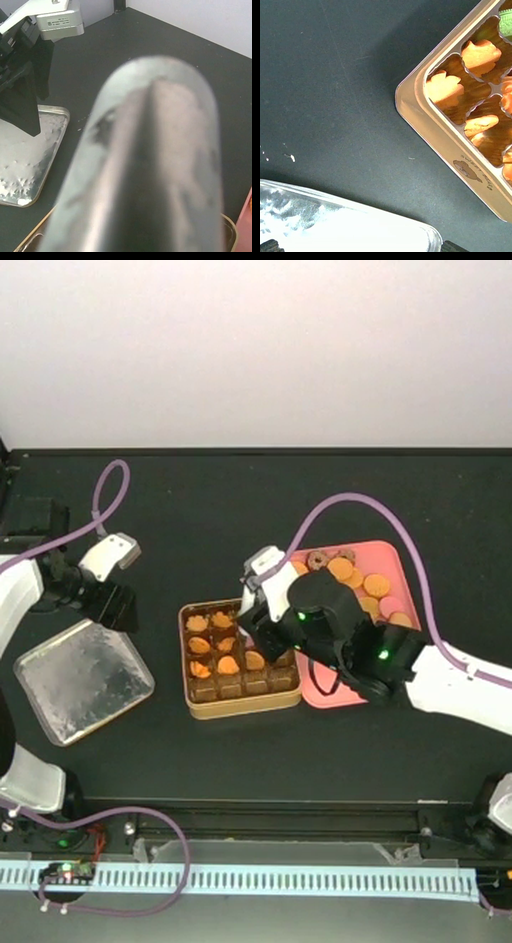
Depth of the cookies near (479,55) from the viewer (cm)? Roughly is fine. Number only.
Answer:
19
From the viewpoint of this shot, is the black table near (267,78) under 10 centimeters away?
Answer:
Nope
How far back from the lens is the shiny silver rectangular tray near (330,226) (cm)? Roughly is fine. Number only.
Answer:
19
